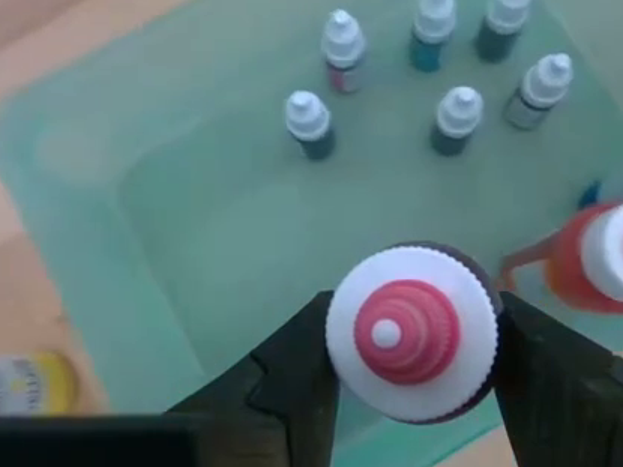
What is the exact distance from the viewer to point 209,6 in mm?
267

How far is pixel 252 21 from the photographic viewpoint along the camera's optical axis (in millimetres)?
262

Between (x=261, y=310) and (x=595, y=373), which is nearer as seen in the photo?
(x=595, y=373)

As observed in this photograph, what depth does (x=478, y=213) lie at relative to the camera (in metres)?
0.228

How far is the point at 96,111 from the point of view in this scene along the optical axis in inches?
10.26

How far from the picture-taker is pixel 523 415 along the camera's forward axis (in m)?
0.078

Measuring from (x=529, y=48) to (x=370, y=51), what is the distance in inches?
3.20

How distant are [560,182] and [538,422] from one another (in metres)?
0.183

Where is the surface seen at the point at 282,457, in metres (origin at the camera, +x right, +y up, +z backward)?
(-0.004, -0.031, -0.067)

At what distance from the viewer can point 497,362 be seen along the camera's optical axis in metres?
0.084

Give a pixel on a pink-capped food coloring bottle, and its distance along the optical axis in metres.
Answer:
(413,334), 0.074 metres

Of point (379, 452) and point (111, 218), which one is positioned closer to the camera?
point (379, 452)

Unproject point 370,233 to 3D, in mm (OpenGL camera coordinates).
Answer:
(28, 0, -232)

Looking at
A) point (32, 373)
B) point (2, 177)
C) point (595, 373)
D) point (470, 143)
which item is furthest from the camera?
point (2, 177)

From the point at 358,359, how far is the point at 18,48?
0.912 feet

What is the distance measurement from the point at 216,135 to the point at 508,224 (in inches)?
5.87

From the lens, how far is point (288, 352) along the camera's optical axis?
0.249 ft

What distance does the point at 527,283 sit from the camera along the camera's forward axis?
19.0 centimetres
